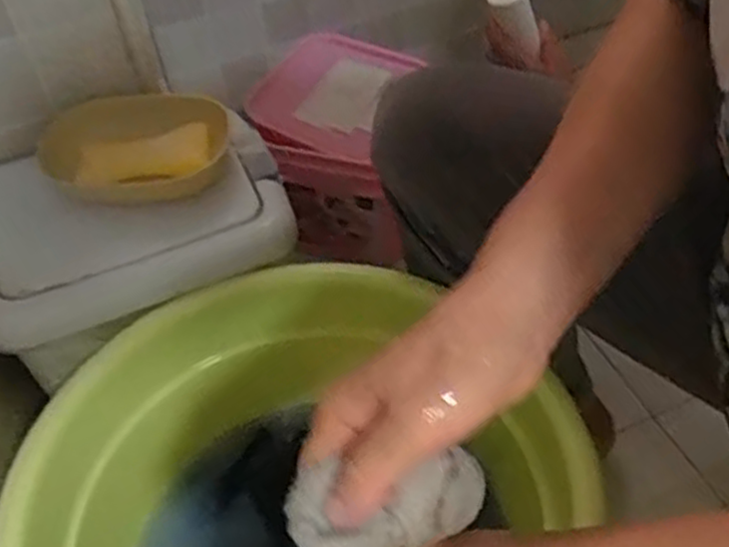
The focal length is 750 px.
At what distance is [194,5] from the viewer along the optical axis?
1.013 meters

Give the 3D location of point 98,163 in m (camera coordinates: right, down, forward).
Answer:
(-0.213, -0.088, 0.607)

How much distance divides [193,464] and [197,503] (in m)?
0.033

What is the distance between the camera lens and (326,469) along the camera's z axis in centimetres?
29.8

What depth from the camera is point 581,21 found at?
1.216m

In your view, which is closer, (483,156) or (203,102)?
(483,156)

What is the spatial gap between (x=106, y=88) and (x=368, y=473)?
0.476 m

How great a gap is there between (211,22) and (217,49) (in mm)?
40

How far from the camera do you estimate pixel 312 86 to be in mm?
937

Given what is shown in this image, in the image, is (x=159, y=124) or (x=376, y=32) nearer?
(x=159, y=124)

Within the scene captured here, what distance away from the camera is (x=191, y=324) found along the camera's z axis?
55.6 cm

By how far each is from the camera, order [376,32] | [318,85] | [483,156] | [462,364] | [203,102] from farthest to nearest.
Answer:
[376,32] > [318,85] > [203,102] > [483,156] > [462,364]

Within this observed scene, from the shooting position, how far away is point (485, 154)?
0.504m

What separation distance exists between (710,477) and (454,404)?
61.3 centimetres

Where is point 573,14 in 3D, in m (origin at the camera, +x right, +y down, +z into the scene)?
(0.336, -0.415, 1.208)

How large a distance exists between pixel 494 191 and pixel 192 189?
0.758 feet

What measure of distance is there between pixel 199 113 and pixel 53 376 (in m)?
0.244

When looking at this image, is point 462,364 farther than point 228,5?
No

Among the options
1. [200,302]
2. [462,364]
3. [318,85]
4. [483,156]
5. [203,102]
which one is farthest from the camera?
[318,85]

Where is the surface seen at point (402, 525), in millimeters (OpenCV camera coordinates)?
(15, 99, 296)

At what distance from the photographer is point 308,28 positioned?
1093 mm

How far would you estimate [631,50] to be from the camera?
34.0 cm

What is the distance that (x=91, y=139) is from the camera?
2.051ft
